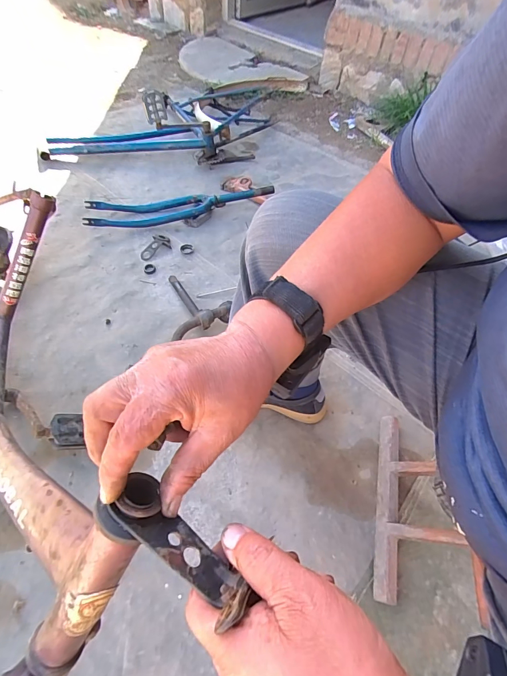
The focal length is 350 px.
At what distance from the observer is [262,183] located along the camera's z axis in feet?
4.128

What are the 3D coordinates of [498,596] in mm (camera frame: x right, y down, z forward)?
(209, 220, 295)

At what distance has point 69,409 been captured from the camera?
71.1 cm

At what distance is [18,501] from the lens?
0.344 m

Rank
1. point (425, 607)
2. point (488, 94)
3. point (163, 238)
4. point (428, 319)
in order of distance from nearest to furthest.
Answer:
point (488, 94) → point (428, 319) → point (425, 607) → point (163, 238)

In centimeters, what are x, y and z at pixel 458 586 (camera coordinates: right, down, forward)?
(35.0, 42.5, 59.2)

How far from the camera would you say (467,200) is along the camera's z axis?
0.248 m

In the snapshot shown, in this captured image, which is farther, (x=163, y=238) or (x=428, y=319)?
(x=163, y=238)

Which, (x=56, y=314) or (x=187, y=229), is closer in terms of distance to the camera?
(x=56, y=314)

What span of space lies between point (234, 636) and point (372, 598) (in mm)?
521

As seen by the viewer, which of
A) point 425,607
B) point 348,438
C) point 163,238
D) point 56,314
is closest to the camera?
point 425,607

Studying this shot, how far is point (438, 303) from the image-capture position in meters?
0.342

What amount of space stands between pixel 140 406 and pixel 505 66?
27.4cm

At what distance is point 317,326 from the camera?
0.262 meters

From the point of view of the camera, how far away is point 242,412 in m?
0.232

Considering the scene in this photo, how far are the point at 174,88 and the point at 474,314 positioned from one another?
193.6cm

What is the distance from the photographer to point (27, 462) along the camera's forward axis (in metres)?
0.389

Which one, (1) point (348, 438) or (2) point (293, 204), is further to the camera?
(1) point (348, 438)

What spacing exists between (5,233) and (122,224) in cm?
30.1

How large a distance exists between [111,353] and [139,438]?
0.657 meters

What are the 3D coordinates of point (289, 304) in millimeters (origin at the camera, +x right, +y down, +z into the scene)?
(27, -25, 254)

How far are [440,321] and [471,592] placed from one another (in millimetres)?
541

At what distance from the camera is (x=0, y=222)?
862mm
